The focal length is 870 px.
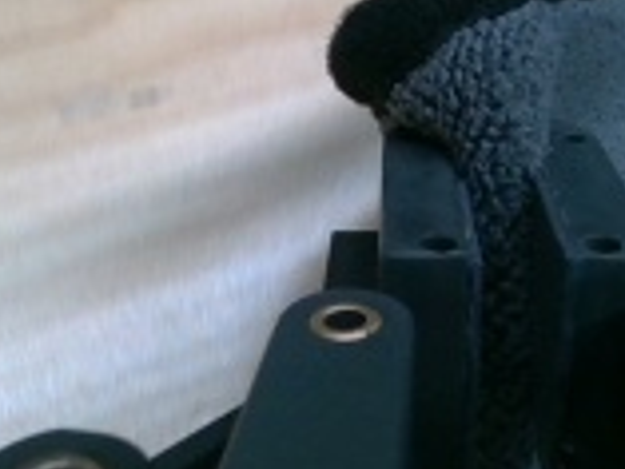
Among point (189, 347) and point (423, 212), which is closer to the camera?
point (423, 212)

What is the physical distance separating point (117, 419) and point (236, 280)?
0.027 m

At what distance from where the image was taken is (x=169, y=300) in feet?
0.449

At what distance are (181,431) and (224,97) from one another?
0.202ft

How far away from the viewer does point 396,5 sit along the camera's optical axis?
0.319 feet

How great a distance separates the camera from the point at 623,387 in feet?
0.261

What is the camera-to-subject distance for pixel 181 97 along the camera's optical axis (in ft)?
0.516

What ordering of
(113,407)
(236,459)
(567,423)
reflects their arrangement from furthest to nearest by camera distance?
(113,407) → (567,423) → (236,459)

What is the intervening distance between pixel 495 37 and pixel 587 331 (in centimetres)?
3.7

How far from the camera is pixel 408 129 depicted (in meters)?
0.103

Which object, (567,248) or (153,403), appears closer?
(567,248)

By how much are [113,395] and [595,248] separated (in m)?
0.075

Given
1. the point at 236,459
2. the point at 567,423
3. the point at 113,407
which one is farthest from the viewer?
the point at 113,407

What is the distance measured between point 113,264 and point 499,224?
6.8 cm

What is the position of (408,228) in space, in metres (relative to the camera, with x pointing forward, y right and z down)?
(0.084, 0.009, -0.001)

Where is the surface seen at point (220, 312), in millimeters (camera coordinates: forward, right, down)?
(137, -14, 12)

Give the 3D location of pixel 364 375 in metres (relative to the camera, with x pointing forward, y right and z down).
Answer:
(0.067, 0.004, 0.011)

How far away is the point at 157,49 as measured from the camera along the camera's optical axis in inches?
6.39

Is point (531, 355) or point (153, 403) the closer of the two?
point (531, 355)

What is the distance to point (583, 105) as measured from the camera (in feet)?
0.399

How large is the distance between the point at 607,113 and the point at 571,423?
0.058 metres

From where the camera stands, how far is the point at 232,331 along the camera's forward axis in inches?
5.34

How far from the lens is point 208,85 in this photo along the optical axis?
0.525 ft
